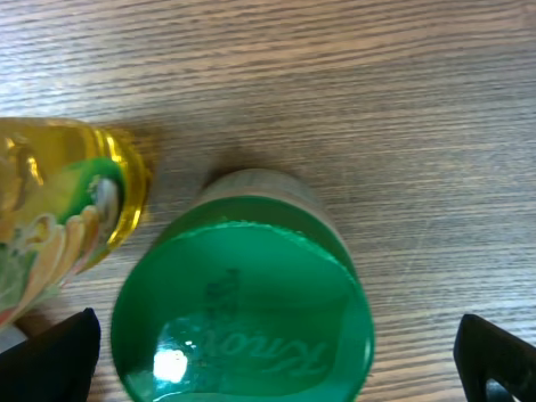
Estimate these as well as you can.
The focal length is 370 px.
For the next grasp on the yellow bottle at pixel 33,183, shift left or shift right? left
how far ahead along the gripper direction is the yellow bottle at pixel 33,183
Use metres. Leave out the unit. 0.013
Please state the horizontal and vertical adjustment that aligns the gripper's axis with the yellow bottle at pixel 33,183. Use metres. 0.061 to the left and 0.035 up
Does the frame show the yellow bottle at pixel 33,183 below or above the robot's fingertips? above
